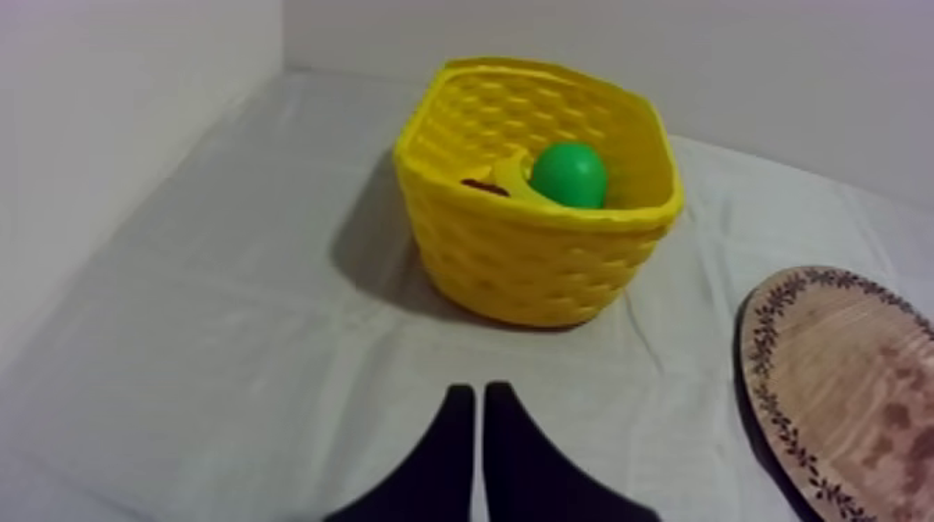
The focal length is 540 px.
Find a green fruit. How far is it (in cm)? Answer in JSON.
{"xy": [569, 175], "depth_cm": 43.9}
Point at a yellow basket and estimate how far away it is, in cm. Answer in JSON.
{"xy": [535, 257], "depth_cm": 32.2}
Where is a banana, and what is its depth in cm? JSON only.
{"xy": [510, 175], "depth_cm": 45.8}
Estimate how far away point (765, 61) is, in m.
0.57
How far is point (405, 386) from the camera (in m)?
0.33
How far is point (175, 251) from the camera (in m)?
0.41
